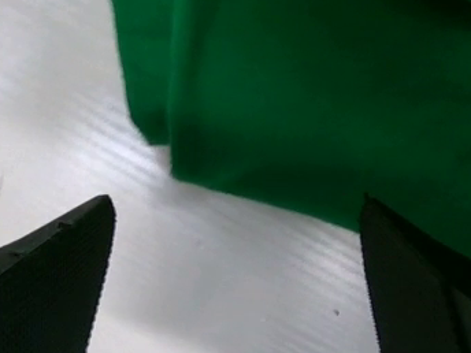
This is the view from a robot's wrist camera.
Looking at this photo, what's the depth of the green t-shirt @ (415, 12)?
15.0 cm.

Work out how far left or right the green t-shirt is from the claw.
Right 5.0 cm.

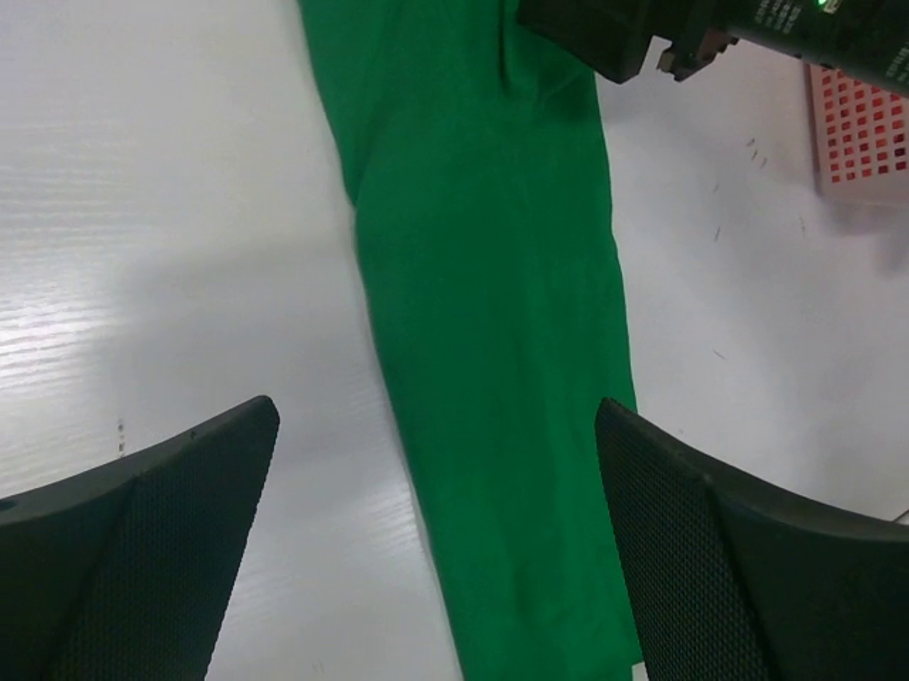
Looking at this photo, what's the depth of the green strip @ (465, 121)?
31.6 cm.

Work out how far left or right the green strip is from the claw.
Right 1.0 cm.

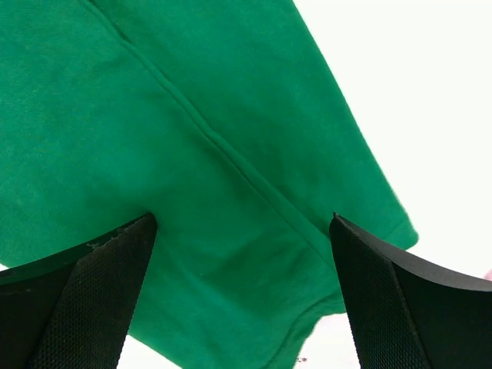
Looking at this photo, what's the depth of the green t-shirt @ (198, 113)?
13.9 cm.

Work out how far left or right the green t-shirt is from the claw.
Left 1.9 cm.

